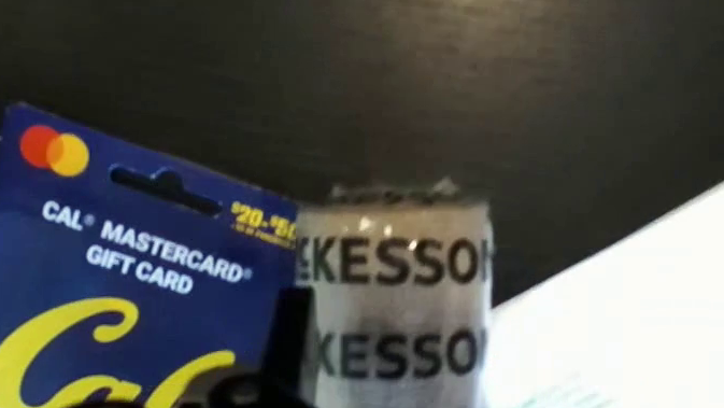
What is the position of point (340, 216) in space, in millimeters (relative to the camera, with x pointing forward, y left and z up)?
(160, 4, -3)

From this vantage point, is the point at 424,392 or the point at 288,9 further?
the point at 288,9

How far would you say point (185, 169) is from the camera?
9.16 inches

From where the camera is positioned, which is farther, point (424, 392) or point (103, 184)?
point (103, 184)

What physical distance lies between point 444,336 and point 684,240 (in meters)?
0.120

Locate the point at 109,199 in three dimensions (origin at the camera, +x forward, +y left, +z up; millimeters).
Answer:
(232, 73, 1)

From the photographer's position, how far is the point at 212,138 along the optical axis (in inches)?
9.23

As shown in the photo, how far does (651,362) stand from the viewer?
24.6cm

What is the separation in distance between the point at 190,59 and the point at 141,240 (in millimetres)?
54

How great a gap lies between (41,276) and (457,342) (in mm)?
134

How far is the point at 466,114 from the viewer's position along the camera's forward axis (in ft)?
0.777

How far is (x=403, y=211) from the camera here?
159mm

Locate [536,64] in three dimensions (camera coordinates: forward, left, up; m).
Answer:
(0.236, -0.052, 0.042)

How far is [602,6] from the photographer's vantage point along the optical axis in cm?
23.5

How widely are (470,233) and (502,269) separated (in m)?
0.085

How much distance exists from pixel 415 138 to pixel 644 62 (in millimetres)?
73

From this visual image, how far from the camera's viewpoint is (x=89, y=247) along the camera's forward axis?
23.2 cm

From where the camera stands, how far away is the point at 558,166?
23.9 centimetres

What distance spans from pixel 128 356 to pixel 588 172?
0.490ft

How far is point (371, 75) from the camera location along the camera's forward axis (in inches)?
9.23
